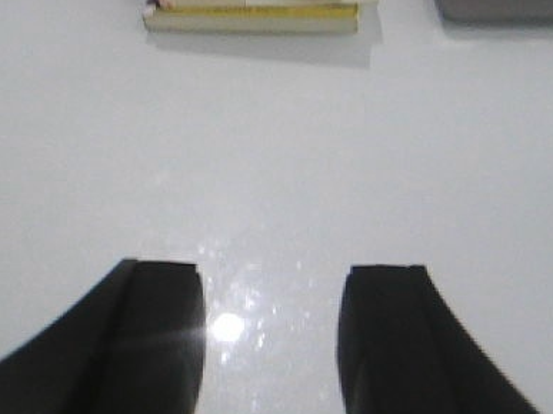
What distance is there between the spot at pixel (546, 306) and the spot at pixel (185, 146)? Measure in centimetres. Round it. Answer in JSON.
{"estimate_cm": 22}
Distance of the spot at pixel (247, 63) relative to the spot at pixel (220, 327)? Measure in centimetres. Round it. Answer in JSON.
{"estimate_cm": 20}
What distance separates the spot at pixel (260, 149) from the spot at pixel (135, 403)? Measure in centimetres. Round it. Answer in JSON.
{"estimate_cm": 34}
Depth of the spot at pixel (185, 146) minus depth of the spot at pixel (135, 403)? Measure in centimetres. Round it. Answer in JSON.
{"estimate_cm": 34}
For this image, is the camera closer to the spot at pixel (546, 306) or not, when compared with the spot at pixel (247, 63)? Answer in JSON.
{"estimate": true}
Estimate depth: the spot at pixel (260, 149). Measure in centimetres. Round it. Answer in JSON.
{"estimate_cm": 42}
